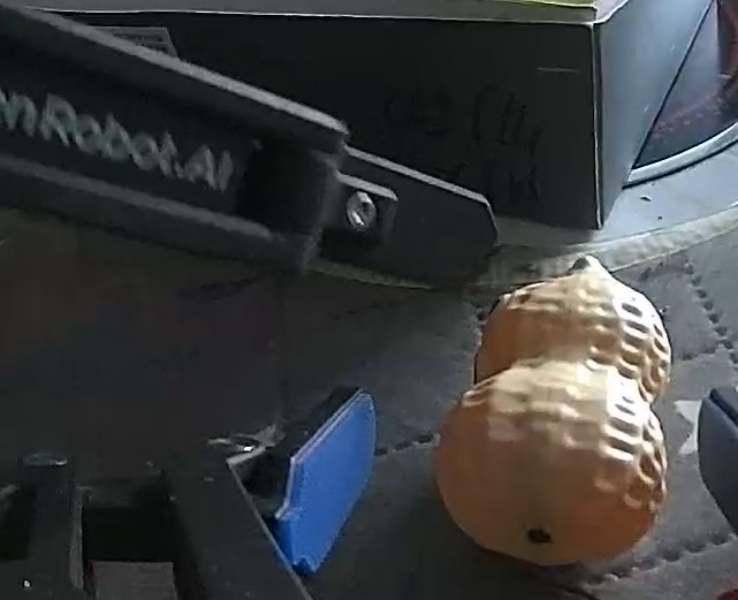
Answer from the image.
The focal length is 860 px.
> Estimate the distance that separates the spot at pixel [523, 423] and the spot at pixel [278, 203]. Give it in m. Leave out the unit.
0.068
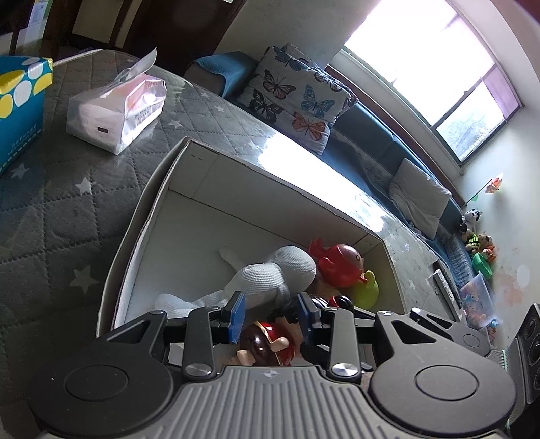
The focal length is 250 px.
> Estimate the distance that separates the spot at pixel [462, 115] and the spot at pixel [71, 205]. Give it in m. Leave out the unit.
3.316
